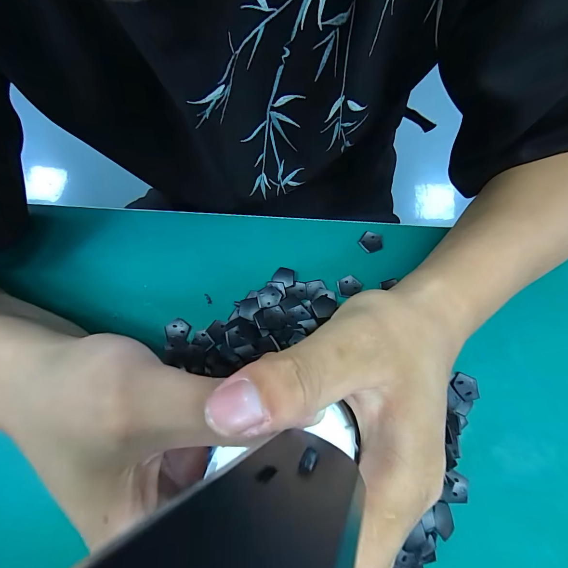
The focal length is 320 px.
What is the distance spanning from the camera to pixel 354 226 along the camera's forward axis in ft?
0.899

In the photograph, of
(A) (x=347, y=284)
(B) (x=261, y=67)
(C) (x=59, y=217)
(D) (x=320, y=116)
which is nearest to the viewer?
(B) (x=261, y=67)

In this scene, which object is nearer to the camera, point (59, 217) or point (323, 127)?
point (323, 127)

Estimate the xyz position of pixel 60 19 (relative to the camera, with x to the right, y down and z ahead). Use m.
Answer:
(-0.122, -0.145, 0.171)

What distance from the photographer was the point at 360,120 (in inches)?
9.36

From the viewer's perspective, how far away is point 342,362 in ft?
0.332

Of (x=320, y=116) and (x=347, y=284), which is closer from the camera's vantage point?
(x=320, y=116)

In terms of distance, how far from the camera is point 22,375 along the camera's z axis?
0.116 metres

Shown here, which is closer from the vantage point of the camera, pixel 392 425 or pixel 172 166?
pixel 392 425

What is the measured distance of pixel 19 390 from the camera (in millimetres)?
116

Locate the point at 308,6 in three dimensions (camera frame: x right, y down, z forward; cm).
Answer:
(1.4, -15.4, 17.2)

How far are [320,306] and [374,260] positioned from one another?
0.061 meters

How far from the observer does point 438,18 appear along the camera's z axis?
6.75 inches

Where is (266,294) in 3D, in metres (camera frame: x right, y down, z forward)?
(-0.014, 0.008, 0.253)

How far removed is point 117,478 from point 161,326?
0.515ft

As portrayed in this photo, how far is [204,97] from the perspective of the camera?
0.184 meters

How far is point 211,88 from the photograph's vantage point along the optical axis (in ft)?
0.595

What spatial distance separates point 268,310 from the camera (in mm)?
246

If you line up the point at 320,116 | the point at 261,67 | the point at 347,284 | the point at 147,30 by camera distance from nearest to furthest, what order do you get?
the point at 147,30 < the point at 261,67 < the point at 320,116 < the point at 347,284

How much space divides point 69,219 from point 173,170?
0.109 meters

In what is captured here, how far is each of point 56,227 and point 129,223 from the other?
0.202ft

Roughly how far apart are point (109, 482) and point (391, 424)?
0.313ft

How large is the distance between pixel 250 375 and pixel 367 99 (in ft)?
0.705
